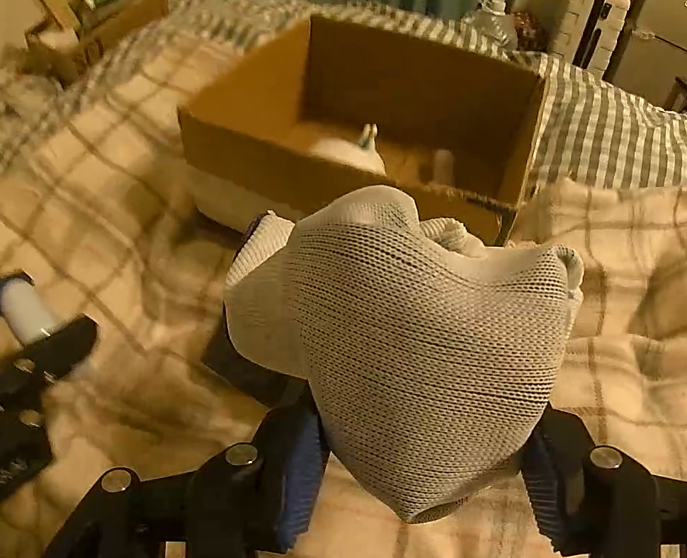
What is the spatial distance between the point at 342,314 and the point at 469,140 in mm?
328

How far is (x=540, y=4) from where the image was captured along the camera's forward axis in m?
1.76

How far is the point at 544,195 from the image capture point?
32.3 cm

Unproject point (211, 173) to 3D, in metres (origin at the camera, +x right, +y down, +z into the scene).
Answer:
(-0.089, -0.067, 0.274)

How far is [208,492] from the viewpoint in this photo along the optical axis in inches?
2.80

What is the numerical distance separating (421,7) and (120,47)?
2.11 metres

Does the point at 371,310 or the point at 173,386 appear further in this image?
the point at 173,386

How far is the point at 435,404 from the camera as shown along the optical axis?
88mm

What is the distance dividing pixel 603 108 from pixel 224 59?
400mm

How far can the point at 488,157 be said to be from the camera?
377mm

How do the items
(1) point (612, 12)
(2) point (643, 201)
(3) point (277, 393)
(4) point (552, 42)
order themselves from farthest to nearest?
(4) point (552, 42), (1) point (612, 12), (2) point (643, 201), (3) point (277, 393)

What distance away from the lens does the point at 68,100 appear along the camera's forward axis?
0.44 metres

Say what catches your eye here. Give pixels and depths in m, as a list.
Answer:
- white knit sock (425, 351): 0.088 m

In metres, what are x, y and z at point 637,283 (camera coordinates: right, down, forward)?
(0.212, 0.005, 0.267)

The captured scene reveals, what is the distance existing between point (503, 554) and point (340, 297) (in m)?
0.14

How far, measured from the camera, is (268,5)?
50.8 centimetres

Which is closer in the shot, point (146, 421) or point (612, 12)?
point (146, 421)

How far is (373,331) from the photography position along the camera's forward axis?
0.09 meters
